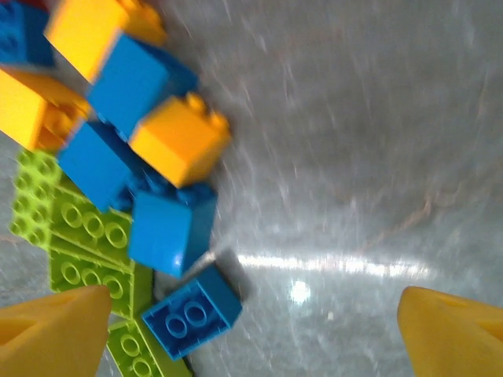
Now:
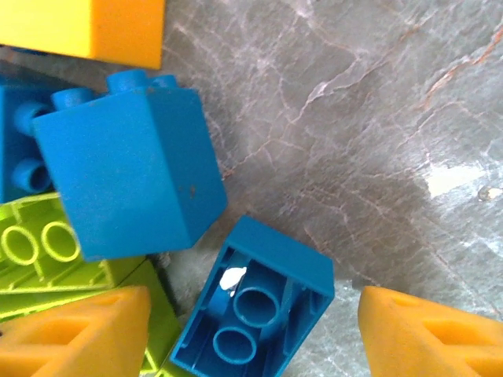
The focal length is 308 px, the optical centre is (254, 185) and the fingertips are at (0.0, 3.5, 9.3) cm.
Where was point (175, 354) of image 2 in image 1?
[145, 317]
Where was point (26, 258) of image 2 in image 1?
[94, 234]
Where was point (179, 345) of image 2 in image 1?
[149, 313]
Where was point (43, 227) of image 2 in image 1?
[111, 225]
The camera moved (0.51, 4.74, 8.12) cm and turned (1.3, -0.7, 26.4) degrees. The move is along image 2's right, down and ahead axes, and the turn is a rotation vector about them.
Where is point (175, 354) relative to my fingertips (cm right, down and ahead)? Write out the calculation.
In image 1: (145, 317)
Lens distortion: small
Corrected for the turn = (145, 317) rotated by (-1.3, 0.7, -26.4) degrees = (220, 359)
Disparity in x = 220 − 175 = 45 px
Pixels from centre = 220 − 254 = -34 px
Depth = (focal length × move right − pixels from centre × move ahead) ÷ disparity = (308 × 0.51 − (-34) × 8.12) ÷ 45 = (157.08 − (-276.08)) ÷ 45 = 433.16 ÷ 45 = 9.6 cm
Right of the camera = (x − centre x) × depth ÷ focal length = (175 − 254) × 9.6 ÷ 308 = -2.5 cm
Down from the camera = (y − centre y) × depth ÷ focal length = (354 − 185) × 9.6 ÷ 308 = 5.3 cm
From the fingertips = (right, down, depth) − fingertips = (-2.5, 5.3, 9.6) − (0.0, 3.5, 9.3) = (-2.5, 1.8, 0.3) cm
If I closed now, would that point be between the fingertips? maybe
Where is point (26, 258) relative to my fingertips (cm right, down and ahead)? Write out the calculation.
In image 1: (94, 234)
Lens distortion: small
Corrected for the turn = (94, 234) rotated by (-1.3, 0.7, -26.4) degrees = (138, 306)
Disparity in x = 138 − 26 = 112 px
Pixels from centre = 138 − 254 = -116 px
Depth = (focal length × move right − pixels from centre × move ahead) ÷ disparity = (308 × 0.51 − (-116) × 8.12) ÷ 112 = (157.08 − (-941.92)) ÷ 112 = 1099 ÷ 112 = 9.8 cm
Right of the camera = (x − centre x) × depth ÷ focal length = (26 − 254) × 9.8 ÷ 308 = -7.3 cm
Down from the camera = (y − centre y) × depth ÷ focal length = (258 − 185) × 9.8 ÷ 308 = 2.3 cm
From the fingertips = (right, down, depth) − fingertips = (-7.3, 2.3, 9.8) − (0.0, 3.5, 9.3) = (-7.3, -1.2, 0.5) cm
If I closed now, would that point be between the fingertips? no
